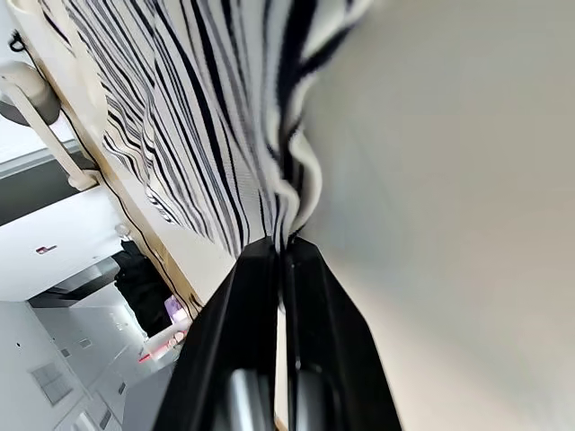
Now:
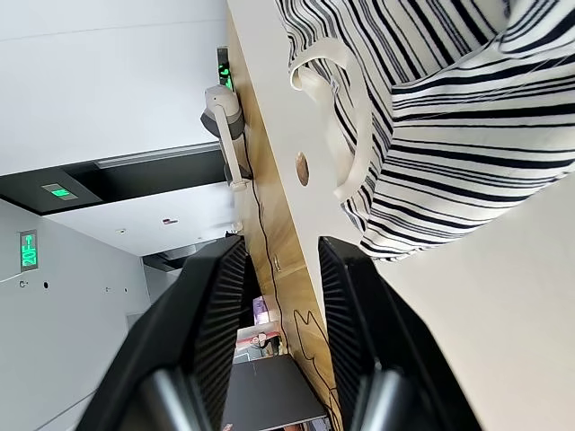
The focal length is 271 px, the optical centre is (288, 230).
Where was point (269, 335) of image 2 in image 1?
[186, 332]
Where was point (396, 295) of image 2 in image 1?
on the gripper
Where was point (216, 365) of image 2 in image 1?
on the gripper
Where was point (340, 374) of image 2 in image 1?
on the gripper
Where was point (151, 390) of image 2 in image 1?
on the gripper
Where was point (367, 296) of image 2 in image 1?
on the gripper
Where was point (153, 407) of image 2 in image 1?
on the gripper
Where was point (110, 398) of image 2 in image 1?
on the gripper
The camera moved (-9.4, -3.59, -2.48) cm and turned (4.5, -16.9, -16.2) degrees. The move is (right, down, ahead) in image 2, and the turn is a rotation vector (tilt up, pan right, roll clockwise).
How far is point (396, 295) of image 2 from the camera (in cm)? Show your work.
Match in image 1: it moves with the camera, so can't triangulate
Depth ≈ 6.5 cm
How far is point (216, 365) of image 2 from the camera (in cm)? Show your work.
Match in image 1: it moves with the camera, so can't triangulate
Depth ≈ 6.6 cm
